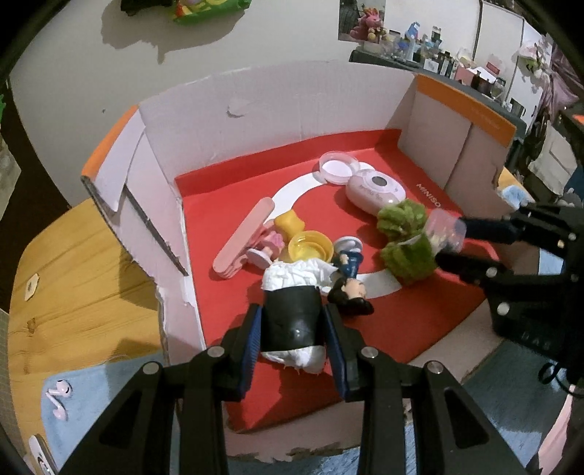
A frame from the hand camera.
What is the depth value of the surface at [457, 181] in centimetres? Tell me briefly.
The surface at [457, 181] appears at a camera distance of 18.2 cm.
What is the depth value of the surface at [330, 350] in centimetres? Tell me briefly.
The surface at [330, 350] appears at a camera distance of 9.5 cm.
What is the depth value of the surface at [446, 215] in centimetres? Tell me briefly.
The surface at [446, 215] appears at a camera distance of 14.2 cm.
What is the depth value of the surface at [106, 255] in centimetres? Tell me briefly.
The surface at [106, 255] appears at a camera distance of 17.6 cm.
What is the depth value of the surface at [445, 304] in centimetres? Tell me briefly.
The surface at [445, 304] appears at a camera distance of 13.2 cm.
